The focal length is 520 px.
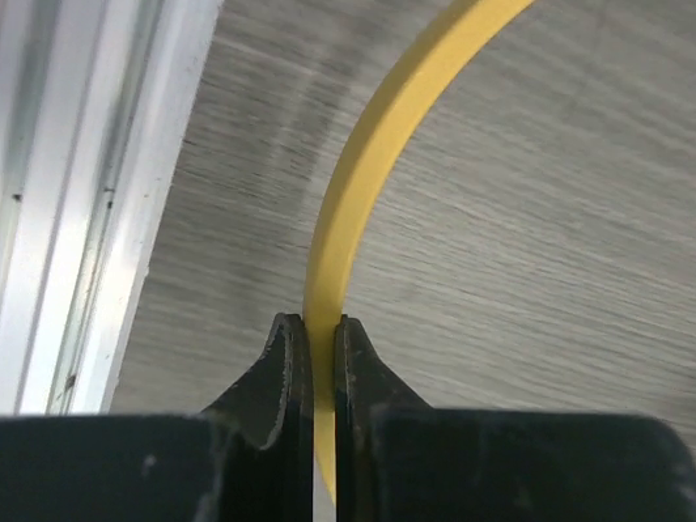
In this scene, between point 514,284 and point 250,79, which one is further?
point 514,284

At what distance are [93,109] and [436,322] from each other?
0.457 feet

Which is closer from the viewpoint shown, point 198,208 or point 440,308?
point 198,208

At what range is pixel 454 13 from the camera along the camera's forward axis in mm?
116

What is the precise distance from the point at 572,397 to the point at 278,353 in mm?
161

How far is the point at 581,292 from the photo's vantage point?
8.05 inches

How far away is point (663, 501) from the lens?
0.03 metres

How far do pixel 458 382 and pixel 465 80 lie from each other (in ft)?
0.38

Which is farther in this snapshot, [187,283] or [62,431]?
[187,283]

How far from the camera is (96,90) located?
0.16 m

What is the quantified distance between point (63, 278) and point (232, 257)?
0.06 metres

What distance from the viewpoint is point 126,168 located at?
16.3 cm

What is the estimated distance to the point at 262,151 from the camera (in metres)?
0.16

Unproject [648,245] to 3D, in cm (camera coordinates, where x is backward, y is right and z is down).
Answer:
(-20.3, 11.8, -0.6)

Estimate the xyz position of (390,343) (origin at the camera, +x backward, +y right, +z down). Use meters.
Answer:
(-0.195, 0.016, 0.031)

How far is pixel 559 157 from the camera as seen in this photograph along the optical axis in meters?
0.18

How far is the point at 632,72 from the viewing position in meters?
0.18

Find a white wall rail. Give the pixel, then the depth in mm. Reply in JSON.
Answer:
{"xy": [84, 170], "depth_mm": 165}

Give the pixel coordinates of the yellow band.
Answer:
(372, 157)
